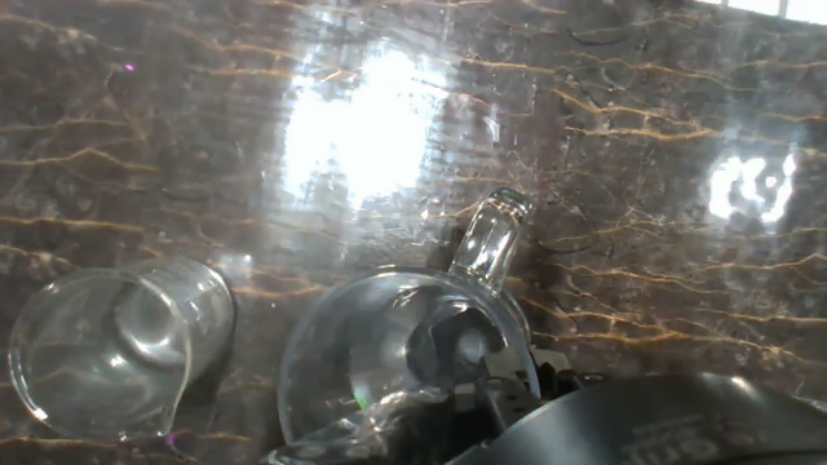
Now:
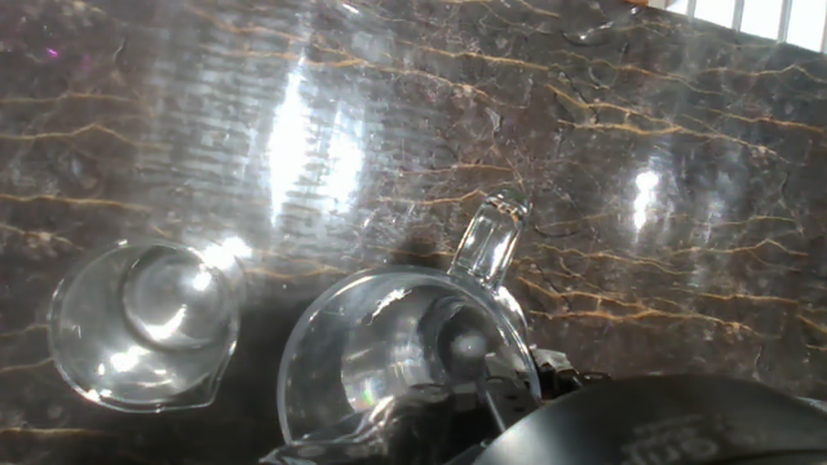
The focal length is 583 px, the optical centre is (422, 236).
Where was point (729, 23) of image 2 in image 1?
[773, 10]
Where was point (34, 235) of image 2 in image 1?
[35, 256]
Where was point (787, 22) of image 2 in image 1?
out of view
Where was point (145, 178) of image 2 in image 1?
[137, 200]
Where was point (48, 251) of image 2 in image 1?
[49, 271]
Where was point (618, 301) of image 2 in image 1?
[634, 322]
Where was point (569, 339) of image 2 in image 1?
[577, 361]
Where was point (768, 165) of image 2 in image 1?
[818, 171]
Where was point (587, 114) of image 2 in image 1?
[599, 119]
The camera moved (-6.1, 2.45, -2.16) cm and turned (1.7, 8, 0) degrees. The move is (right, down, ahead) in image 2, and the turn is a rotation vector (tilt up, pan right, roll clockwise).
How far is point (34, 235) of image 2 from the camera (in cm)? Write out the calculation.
In image 1: (35, 256)
Lens distortion: small
Corrected for the turn = (35, 256) rotated by (-1.7, -8, 0) degrees = (-96, 277)
Disparity in x = -96 - 34 = -130 px
Pixels from centre = -96 - 422 = -518 px
Depth = (focal length · move right - pixels from centre · move ahead) / disparity = (583 · (-6.1) - (-518) · (-2.16)) / (-130) = (-3556.3 - 1118.88) / (-130) = -4675.18 / (-130) = 36.0 cm
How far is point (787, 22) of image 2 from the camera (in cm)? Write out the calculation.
In image 1: out of view, so can't triangulate
Depth by eye ≈ 49.1 cm
